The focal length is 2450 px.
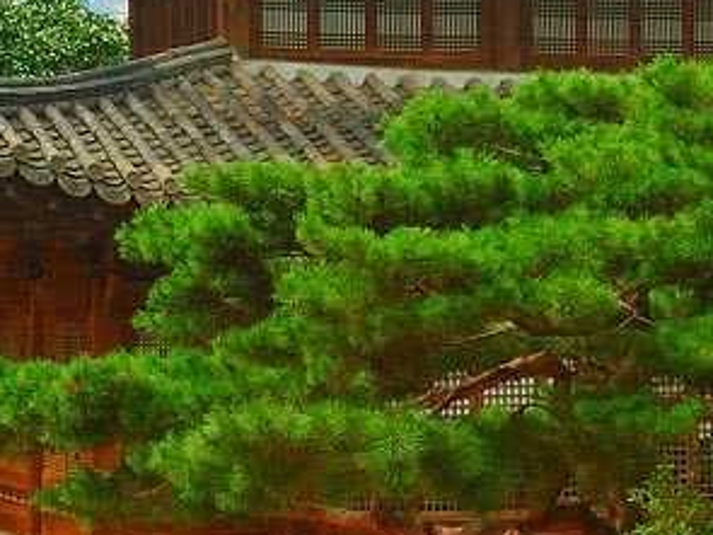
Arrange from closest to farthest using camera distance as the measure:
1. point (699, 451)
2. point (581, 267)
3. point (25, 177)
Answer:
1. point (581, 267)
2. point (699, 451)
3. point (25, 177)

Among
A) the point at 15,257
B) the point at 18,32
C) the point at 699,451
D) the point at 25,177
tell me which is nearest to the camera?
the point at 699,451

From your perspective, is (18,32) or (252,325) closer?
(252,325)

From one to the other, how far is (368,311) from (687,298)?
1.69 m

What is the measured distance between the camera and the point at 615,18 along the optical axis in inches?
850

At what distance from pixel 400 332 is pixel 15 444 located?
9.04ft

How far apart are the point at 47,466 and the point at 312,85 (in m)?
4.23

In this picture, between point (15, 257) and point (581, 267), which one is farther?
point (15, 257)

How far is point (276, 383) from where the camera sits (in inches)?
524

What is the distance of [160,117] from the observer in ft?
64.7

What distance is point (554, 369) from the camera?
1375 cm

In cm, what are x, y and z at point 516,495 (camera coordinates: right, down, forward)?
(87, 124, 1344)

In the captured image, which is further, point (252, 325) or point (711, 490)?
point (711, 490)

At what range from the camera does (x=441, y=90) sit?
14973mm

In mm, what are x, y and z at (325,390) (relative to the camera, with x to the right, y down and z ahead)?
(-169, 666, 13285)

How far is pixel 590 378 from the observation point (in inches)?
526

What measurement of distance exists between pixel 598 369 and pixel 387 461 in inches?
61.8

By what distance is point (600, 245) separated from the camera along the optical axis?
41.3 ft

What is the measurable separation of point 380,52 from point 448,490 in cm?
898

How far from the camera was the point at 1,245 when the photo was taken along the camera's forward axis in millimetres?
22291

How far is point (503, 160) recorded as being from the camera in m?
14.0

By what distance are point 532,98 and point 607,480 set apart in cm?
244

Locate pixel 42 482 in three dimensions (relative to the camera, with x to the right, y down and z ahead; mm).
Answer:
(-2753, 1883, 21600)
